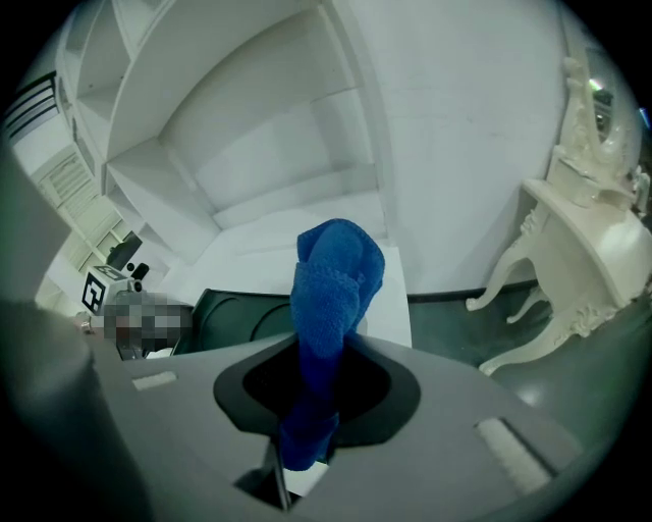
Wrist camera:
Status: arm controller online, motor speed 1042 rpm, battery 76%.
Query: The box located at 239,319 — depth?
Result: 16.9 cm
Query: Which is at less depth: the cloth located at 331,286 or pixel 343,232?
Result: The cloth located at 331,286
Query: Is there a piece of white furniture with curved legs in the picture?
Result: Yes, on the right.
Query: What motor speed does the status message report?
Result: The status message reports a motor speed of 1042 rpm.
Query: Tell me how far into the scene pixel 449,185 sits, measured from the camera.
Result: 36.8 cm
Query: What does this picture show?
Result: A wrist or gripper camera's fisheye view shows a bunched blue cloth at the gripper, with white shelving behind it and an ornate white table with a mirror on the right.
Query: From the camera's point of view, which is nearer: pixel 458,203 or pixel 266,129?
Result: Pixel 266,129
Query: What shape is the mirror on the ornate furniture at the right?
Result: Oval
